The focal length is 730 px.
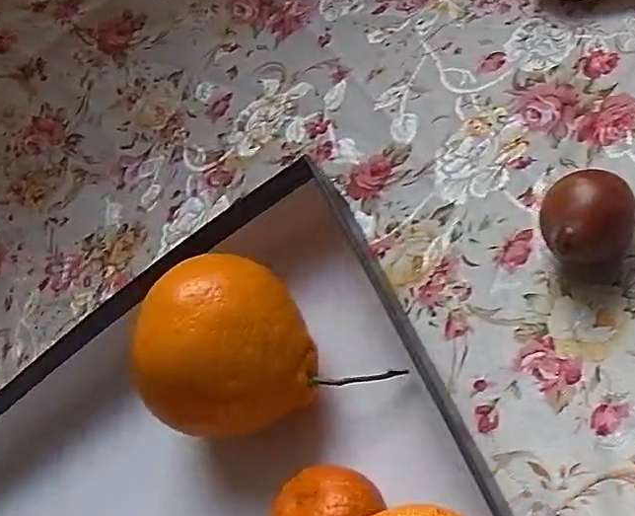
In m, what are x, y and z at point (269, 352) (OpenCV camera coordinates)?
(-0.016, 0.032, 0.250)

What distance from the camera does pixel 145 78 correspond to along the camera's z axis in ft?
1.367

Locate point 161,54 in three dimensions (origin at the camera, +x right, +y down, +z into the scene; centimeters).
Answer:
(-9.2, -12.0, 41.5)

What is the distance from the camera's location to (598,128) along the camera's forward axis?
0.920 ft

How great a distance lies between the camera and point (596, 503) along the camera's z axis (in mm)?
218

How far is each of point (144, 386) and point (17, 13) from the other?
0.875 feet

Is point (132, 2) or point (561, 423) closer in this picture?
point (561, 423)

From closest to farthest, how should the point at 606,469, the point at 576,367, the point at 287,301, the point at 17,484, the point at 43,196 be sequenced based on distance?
the point at 606,469 < the point at 576,367 < the point at 287,301 < the point at 17,484 < the point at 43,196

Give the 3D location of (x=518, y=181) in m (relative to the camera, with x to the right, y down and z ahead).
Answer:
(0.079, -0.032, 0.286)

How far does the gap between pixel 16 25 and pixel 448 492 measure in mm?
353

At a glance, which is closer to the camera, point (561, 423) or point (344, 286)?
point (561, 423)

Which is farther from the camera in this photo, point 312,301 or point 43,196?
point 43,196

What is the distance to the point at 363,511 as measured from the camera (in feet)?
0.744

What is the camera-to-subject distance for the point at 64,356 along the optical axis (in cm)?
31.8

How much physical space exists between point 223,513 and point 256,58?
0.243m

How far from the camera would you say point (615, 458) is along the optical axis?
0.221 m

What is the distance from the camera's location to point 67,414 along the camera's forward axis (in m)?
0.340

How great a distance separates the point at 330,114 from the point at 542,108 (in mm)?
103

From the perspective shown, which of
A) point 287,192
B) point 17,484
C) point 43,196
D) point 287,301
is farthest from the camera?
point 43,196

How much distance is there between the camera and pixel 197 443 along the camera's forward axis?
0.984ft

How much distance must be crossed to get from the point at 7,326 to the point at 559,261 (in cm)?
31.3

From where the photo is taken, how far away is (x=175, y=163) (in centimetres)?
39.6

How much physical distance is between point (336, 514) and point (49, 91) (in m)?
0.312
